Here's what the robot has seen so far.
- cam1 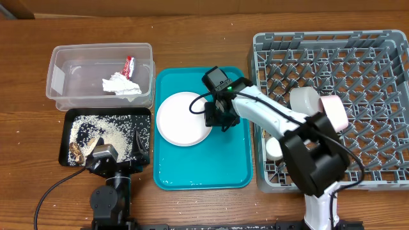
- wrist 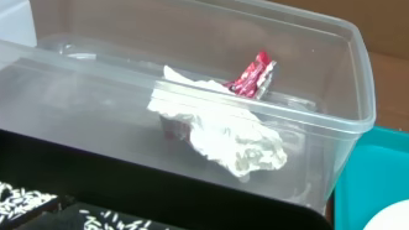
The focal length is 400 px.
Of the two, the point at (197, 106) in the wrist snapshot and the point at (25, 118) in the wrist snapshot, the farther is the point at (25, 118) in the wrist snapshot.
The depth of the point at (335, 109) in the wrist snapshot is 13.9 inches.
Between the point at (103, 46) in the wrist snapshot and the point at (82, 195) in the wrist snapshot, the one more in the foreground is the point at (82, 195) in the wrist snapshot.
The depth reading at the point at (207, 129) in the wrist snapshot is 11.4 inches.
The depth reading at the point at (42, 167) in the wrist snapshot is 11.8 inches.
